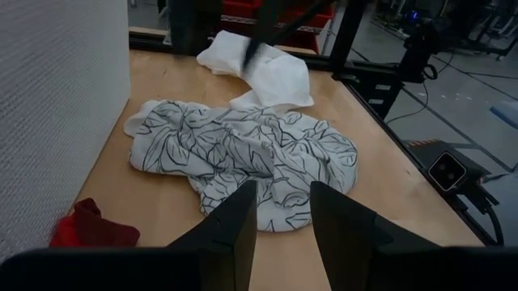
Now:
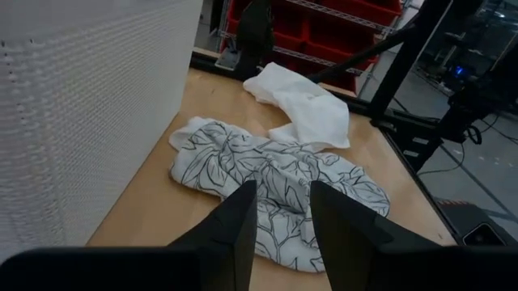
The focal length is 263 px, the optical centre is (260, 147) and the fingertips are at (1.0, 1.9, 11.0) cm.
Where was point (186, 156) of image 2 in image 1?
[143, 141]
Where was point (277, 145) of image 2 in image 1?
[237, 114]
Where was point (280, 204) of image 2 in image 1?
[249, 171]
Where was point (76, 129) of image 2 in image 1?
out of view
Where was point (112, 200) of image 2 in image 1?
[69, 201]
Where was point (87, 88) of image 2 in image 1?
out of view
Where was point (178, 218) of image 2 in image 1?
[145, 206]
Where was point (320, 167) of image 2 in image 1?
[283, 127]
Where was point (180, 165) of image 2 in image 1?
[137, 152]
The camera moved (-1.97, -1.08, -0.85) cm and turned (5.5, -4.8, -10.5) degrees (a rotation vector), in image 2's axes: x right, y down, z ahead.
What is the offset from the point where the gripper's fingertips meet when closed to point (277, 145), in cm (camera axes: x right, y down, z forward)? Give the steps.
Same point in image 1: (237, 114)
Lens distortion: small
Without the rotation = (237, 114) rotated by (-5.5, 4.8, 10.5) degrees = (263, 138)
Parallax in x = 263 - 277 = -14 px
Pixels from centre = 263 - 260 = 3 px
Depth = (focal length * move right - pixels from centre * move ahead) / parallax = (263 * (-1.97) - 3 * (-0.85)) / (-14) = (-518.11 - (-2.55)) / (-14) = -515.56 / (-14) = 36.8 cm
Right of the camera = (x - centre x) * depth / focal length = (277 - 260) * 36.8 / 263 = 2.4 cm
Down from the camera = (y - centre y) * depth / focal length = (145 - 147) * 36.8 / 263 = -0.3 cm
From the fingertips = (right, down, depth) - fingertips = (2.4, -0.3, 36.8) - (1.0, 1.9, 11.0) = (1.4, -2.2, 25.8) cm
Between the fingers? no
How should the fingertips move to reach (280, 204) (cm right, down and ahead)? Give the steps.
Same point in image 1: (249, 171)
Lens distortion: small
Without the rotation = (249, 171) rotated by (-5.5, 4.8, 10.5) degrees = (264, 196)
Parallax in x = 264 - 280 = -16 px
Pixels from centre = 264 - 260 = 4 px
Depth = (focal length * move right - pixels from centre * move ahead) / parallax = (263 * (-1.97) - 4 * (-0.85)) / (-16) = (-518.11 - (-3.4)) / (-16) = -514.71 / (-16) = 32.2 cm
Right of the camera = (x - centre x) * depth / focal length = (280 - 260) * 32.2 / 263 = 2.4 cm
Down from the camera = (y - centre y) * depth / focal length = (204 - 147) * 32.2 / 263 = 7.0 cm
From the fingertips = (right, down, depth) - fingertips = (2.4, 7.0, 32.2) - (1.0, 1.9, 11.0) = (1.4, 5.1, 21.2) cm
Between the fingers? no
